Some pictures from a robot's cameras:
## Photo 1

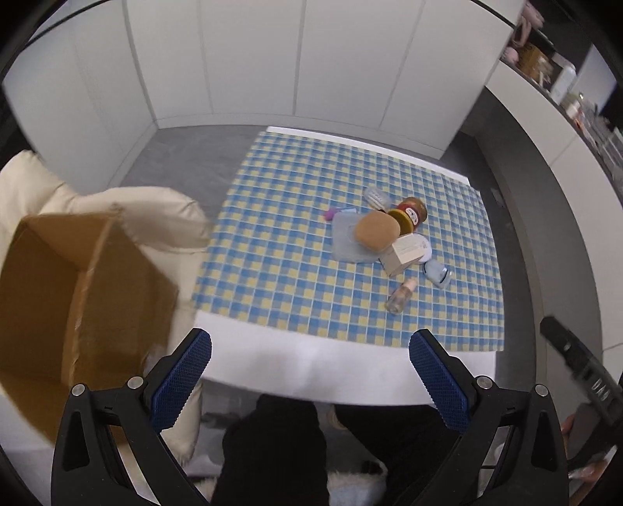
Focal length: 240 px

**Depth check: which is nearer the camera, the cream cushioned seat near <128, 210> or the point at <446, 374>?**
point at <446, 374>

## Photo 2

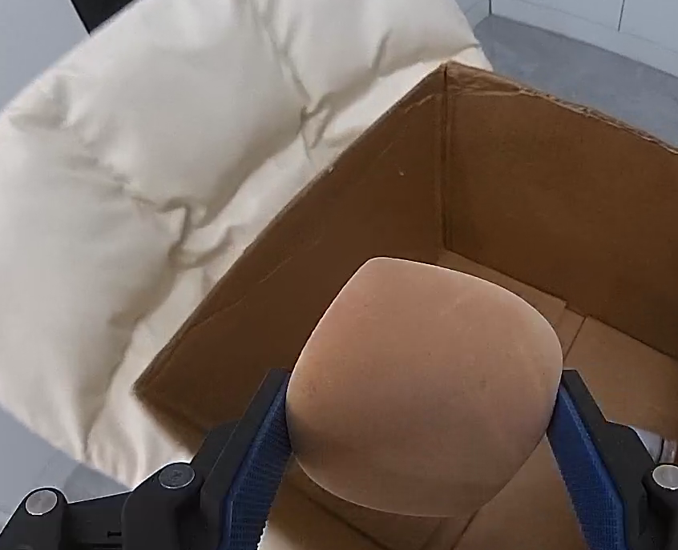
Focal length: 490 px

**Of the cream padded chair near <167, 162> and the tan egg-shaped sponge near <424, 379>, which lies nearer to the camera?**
tan egg-shaped sponge

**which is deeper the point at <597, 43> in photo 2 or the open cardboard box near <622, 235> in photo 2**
point at <597, 43> in photo 2

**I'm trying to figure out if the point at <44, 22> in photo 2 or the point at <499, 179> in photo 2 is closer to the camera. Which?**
point at <499, 179> in photo 2

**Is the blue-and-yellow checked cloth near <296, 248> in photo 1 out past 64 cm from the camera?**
no

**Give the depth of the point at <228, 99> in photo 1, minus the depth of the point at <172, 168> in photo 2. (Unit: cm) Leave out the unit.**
71.5

